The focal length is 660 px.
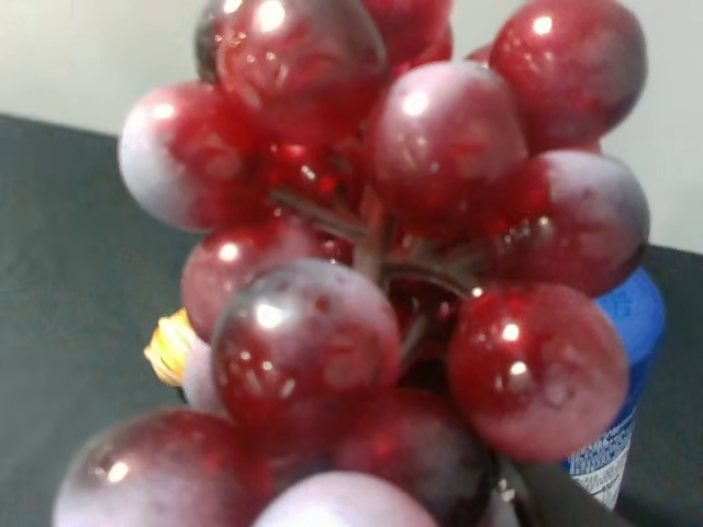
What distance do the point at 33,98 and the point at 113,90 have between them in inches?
4.32

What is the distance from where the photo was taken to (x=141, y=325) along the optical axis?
47.2 centimetres

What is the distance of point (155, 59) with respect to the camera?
542mm

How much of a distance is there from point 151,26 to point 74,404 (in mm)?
289

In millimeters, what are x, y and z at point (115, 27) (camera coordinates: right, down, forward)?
(-185, -191, 531)

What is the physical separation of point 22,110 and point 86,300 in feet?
0.90

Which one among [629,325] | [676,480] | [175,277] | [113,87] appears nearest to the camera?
[629,325]

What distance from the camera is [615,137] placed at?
398 mm

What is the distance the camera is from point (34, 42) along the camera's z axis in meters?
0.58

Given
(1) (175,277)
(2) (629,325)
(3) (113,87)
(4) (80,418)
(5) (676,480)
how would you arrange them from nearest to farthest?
(2) (629,325) < (5) (676,480) < (4) (80,418) < (1) (175,277) < (3) (113,87)

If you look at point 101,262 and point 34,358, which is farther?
point 101,262

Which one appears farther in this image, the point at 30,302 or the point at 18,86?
the point at 18,86

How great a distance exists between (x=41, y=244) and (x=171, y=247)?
0.12 m

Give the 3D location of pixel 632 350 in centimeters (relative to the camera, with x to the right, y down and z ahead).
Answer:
(7.9, 2.3, 18.7)

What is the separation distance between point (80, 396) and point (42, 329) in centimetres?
7.7

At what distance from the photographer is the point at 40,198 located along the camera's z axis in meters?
0.60

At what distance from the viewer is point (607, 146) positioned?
15.95 inches

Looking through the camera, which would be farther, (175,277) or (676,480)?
(175,277)

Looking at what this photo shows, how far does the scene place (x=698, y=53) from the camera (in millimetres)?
339

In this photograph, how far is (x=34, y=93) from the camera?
635 millimetres

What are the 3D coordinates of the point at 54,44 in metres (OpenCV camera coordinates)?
(-0.251, -0.191, 0.571)

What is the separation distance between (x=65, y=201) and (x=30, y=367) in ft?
0.59

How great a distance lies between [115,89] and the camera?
0.59m
